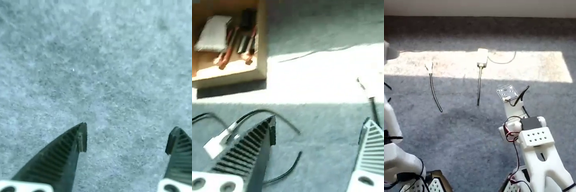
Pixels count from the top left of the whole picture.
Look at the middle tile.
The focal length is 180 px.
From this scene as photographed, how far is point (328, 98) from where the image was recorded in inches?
11.43

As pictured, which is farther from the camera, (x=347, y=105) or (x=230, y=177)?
(x=347, y=105)

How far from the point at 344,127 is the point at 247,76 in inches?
6.82

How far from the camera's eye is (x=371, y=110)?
271 millimetres

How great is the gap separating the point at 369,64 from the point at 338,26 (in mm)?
81

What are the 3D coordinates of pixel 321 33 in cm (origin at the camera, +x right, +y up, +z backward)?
(5.6, 10.5, -31.2)

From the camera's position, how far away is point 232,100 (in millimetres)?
334

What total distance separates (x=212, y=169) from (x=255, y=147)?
2.5 cm

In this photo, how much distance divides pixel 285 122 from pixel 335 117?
0.262 feet

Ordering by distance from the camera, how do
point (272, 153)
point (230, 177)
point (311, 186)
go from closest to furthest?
point (230, 177) → point (311, 186) → point (272, 153)

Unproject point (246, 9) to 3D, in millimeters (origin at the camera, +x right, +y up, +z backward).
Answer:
(-77, 162, -346)

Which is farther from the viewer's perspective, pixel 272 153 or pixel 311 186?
pixel 272 153

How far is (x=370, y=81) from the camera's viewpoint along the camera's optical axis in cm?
27.8

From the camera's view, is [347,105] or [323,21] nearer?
[347,105]

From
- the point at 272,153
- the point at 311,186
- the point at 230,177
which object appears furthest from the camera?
the point at 272,153

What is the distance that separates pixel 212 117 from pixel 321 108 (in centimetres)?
19.7

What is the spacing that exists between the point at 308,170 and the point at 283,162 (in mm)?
40

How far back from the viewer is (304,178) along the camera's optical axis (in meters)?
0.279

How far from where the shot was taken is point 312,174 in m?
0.277

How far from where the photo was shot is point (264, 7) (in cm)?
33.1

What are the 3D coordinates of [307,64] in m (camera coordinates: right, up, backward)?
(0.033, 0.052, -0.309)

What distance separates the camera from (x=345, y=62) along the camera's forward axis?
29.3cm

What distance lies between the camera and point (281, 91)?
0.313 metres
